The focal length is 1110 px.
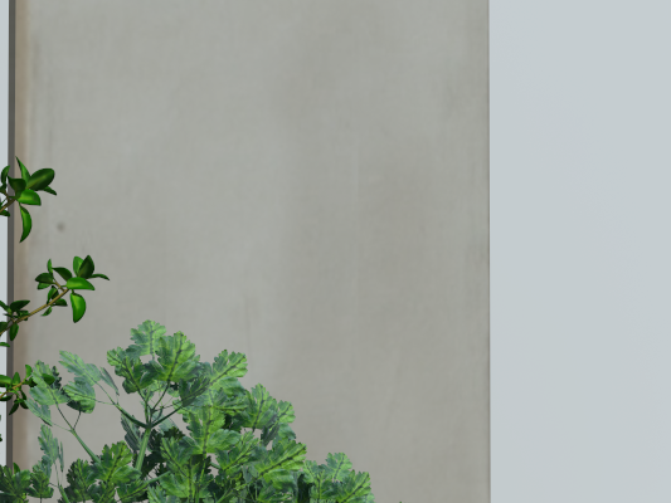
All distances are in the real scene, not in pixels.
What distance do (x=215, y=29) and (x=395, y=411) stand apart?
1.82ft

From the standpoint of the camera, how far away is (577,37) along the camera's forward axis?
1697mm

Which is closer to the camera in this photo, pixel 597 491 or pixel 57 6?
pixel 57 6

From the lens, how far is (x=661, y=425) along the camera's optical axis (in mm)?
1875

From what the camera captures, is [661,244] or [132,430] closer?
[132,430]

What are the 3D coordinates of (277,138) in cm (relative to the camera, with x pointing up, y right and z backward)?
(14, -7, -137)

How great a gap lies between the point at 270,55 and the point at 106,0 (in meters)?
0.21

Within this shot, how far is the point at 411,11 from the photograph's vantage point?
1437 mm

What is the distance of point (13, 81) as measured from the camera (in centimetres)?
121

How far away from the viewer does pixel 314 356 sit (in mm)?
1431

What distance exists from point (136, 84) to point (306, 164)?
9.5 inches

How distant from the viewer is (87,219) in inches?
49.8

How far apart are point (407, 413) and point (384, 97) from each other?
16.4 inches

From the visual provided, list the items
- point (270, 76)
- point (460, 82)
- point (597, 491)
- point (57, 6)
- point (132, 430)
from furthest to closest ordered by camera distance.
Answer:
point (597, 491) > point (460, 82) > point (270, 76) > point (57, 6) > point (132, 430)

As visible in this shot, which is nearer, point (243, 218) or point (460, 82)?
point (243, 218)

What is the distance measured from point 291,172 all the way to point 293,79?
0.12m

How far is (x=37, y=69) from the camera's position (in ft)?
3.98

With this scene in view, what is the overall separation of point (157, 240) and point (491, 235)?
0.56 m

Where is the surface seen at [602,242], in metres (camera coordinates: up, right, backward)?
(0.01, 0.42, -1.77)

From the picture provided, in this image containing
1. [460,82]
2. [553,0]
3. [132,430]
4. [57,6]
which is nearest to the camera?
[132,430]

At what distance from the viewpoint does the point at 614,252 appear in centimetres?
178

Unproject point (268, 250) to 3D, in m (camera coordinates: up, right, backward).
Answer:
(0.00, -0.08, -1.38)

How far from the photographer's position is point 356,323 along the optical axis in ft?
4.78
